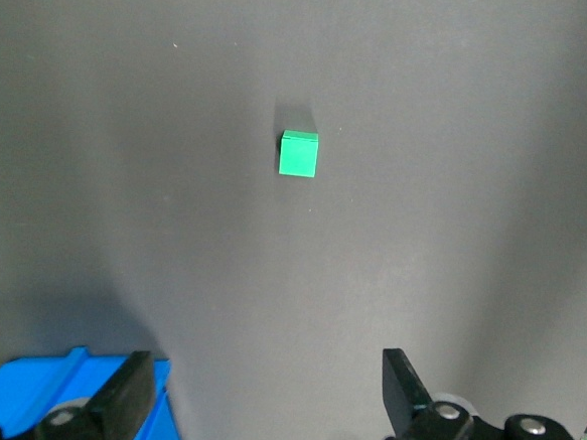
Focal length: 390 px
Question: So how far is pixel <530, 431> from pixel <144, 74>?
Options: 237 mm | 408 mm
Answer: 408 mm

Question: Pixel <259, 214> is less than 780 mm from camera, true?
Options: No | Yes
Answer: Yes

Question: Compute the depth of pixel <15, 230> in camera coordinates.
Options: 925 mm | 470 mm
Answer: 470 mm

